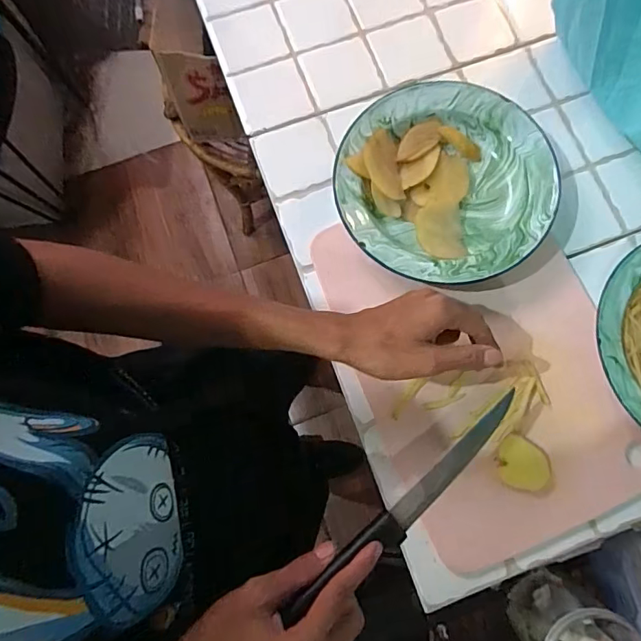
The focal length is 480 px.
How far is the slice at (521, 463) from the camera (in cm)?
43.6
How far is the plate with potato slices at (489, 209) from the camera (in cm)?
49.0
